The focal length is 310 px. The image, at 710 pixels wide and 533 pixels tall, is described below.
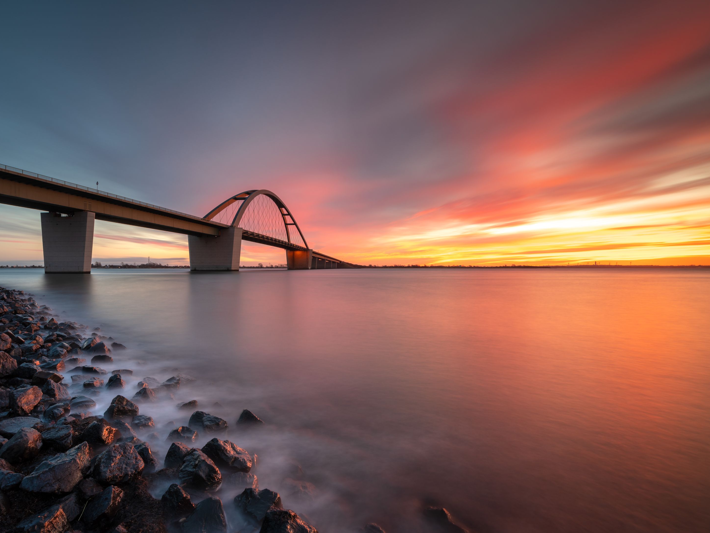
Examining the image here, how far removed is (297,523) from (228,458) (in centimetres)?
86

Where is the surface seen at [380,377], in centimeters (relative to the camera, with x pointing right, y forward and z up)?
(32, 485, -169)

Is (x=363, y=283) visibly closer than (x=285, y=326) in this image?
No

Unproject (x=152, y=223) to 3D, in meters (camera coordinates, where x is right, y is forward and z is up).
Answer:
(-25.72, 36.39, 5.35)

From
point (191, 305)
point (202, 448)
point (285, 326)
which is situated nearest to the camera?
point (202, 448)

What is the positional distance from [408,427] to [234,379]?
256 cm

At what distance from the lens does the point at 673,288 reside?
3522 centimetres

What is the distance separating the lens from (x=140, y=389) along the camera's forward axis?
351 centimetres

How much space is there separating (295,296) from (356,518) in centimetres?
1730

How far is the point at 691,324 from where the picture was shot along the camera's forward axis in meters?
11.6

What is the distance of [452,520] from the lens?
206 cm

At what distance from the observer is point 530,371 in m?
5.62

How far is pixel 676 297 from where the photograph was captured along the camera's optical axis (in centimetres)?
2340

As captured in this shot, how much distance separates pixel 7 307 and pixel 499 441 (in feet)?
39.1

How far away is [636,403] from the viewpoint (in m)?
4.52

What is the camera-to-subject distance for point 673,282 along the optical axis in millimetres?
49283

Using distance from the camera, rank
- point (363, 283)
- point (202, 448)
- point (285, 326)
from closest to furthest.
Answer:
1. point (202, 448)
2. point (285, 326)
3. point (363, 283)

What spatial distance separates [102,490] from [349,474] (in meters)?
1.67

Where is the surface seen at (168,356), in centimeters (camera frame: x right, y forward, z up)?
(-347, 532, -167)

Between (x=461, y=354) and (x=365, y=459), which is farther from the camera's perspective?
(x=461, y=354)

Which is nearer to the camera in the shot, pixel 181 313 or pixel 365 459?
pixel 365 459

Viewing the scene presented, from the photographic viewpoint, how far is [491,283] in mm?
41924

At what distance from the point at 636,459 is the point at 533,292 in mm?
26094
